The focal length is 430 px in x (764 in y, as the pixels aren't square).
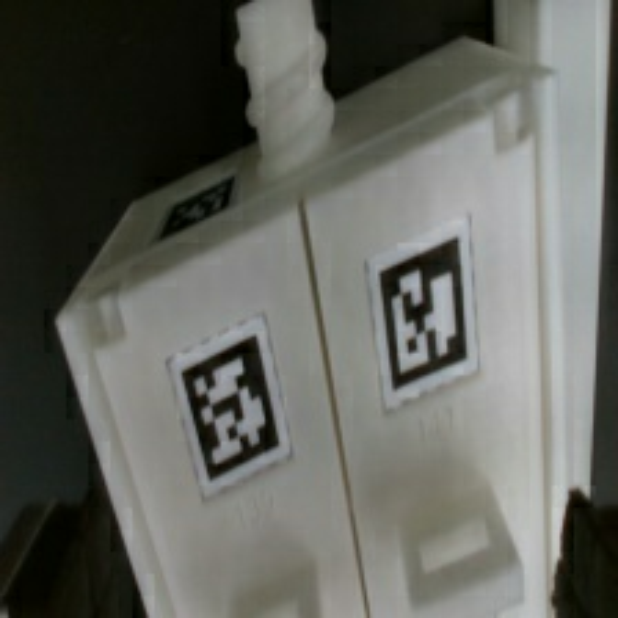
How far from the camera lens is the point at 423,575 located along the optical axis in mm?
113

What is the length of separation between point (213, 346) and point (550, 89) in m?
0.087

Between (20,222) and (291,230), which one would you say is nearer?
(291,230)

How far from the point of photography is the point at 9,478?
17.9 centimetres

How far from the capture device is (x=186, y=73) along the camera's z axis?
0.149 m

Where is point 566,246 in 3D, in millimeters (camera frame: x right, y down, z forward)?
(80, -10, 138)

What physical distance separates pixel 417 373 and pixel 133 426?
2.92 inches

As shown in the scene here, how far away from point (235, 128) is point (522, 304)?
98mm

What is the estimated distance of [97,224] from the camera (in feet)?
0.520

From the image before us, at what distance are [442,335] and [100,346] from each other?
0.281ft

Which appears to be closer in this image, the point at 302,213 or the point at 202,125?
the point at 302,213

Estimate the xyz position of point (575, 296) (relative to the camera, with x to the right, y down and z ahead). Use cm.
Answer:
(8.5, -0.1, 14.2)

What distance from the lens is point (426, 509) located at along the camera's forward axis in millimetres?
125

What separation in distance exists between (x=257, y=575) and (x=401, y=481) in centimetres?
4.4

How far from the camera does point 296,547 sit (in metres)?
0.125

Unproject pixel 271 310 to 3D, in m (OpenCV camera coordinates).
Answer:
(-0.010, 0.001, 0.108)

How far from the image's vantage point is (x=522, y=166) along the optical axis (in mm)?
104

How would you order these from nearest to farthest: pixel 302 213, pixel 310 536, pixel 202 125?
pixel 302 213, pixel 310 536, pixel 202 125

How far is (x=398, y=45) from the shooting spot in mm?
152

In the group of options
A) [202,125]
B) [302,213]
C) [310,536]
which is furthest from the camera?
[202,125]

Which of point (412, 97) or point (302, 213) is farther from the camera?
point (412, 97)

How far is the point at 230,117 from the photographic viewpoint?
0.153 m

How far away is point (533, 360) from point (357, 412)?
1.87 inches
